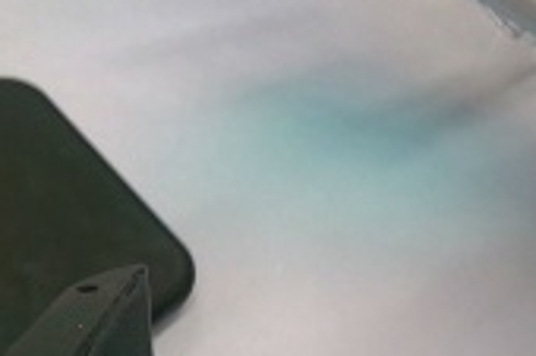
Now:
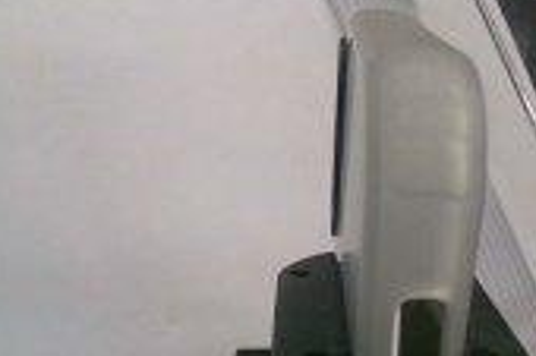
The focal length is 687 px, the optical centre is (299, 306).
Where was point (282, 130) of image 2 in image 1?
out of view
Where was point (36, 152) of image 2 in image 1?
out of view
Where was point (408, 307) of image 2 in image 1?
moved
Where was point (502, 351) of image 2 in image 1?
on the gripper
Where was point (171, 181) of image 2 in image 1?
out of view
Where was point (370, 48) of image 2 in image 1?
out of view
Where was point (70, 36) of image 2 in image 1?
out of view
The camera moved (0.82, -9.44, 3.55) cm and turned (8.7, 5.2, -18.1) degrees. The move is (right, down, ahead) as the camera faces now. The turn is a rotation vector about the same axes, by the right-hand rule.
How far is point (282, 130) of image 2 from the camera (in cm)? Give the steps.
In image 1: out of view, so can't triangulate
Estimated depth ≈ 29.6 cm
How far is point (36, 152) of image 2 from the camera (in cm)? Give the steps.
In image 1: out of view, so can't triangulate
Estimated depth ≈ 20.9 cm
